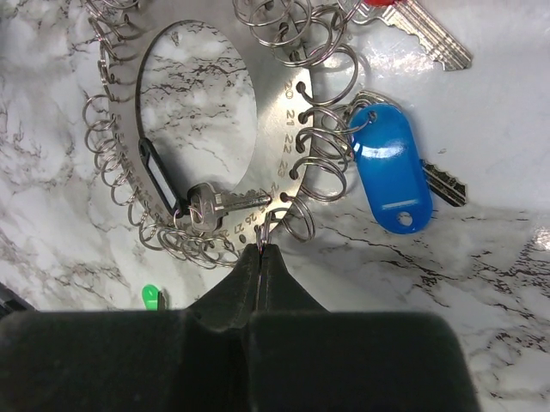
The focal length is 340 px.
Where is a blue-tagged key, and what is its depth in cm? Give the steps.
Pixel: (391, 168)
Endpoints: (371, 105), (410, 232)
Size in the image = √((410 - 371)² + (232 - 105)²) = 133 px
Physical size ≈ 4.8 cm
Distance = focal length · physical size / size in the image = 340 · 4.8 / 133 = 12.3 cm
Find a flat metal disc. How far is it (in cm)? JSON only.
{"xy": [278, 147], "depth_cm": 14.5}
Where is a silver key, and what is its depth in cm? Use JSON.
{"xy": [219, 205], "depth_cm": 17.0}
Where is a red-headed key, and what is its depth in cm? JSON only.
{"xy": [404, 17], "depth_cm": 10.9}
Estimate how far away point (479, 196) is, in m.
0.111
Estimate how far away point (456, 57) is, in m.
0.104
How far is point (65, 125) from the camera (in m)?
0.242
